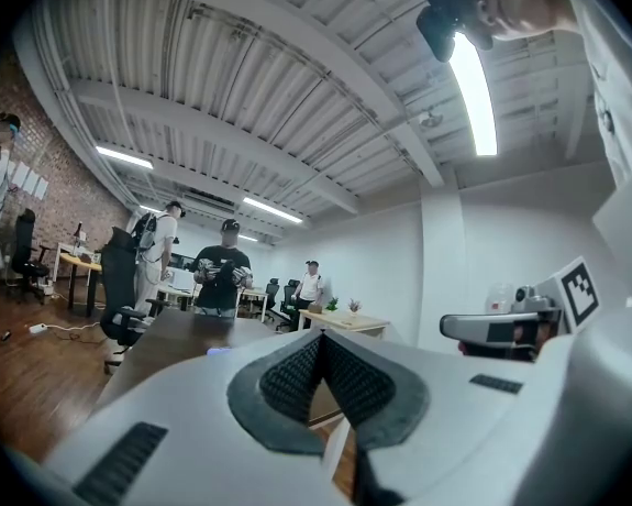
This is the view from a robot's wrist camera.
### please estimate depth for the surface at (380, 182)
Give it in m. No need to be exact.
roughly 2.6 metres

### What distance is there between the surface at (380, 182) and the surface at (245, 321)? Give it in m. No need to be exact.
roughly 2.8 metres

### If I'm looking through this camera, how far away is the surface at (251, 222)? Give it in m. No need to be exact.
roughly 5.1 metres

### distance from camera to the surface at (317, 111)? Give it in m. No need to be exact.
roughly 1.5 metres

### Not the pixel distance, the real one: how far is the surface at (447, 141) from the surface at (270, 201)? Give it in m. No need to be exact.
roughly 3.6 metres

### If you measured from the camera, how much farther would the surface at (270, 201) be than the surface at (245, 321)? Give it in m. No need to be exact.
roughly 2.5 metres

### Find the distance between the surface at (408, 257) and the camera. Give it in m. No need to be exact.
roughly 2.3 metres

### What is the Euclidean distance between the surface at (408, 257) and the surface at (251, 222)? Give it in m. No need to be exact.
roughly 4.6 metres

